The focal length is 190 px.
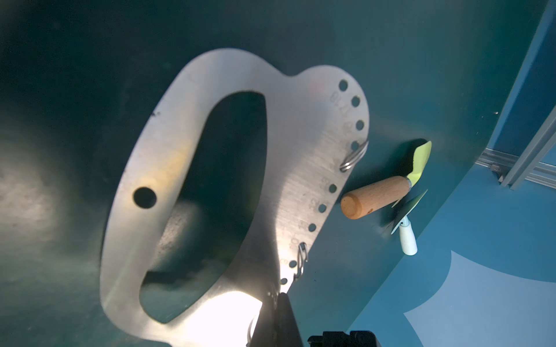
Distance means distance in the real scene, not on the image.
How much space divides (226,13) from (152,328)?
0.147 meters

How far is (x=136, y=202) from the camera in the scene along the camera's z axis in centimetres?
7.6

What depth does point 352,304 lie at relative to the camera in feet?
1.407

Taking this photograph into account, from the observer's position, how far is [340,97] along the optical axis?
0.372 feet

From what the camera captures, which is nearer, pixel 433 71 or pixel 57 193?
pixel 57 193

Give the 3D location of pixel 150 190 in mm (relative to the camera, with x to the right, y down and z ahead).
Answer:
(-49, -1, 77)

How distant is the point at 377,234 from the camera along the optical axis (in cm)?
29.2

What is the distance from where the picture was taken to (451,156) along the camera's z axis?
331 millimetres

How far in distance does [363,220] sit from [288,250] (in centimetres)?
12.2

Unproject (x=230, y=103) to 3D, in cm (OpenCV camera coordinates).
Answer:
(-1.8, -3.4, 8.0)

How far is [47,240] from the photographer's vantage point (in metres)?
0.065

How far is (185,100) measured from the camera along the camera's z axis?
2.74 inches

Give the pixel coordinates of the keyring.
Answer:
(300, 180)

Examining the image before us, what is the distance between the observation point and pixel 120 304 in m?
0.092

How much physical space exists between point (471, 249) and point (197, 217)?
2.295ft

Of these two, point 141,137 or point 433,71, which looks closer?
point 141,137

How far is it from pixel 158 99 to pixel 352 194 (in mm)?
146

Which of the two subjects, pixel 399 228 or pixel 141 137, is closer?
pixel 141 137
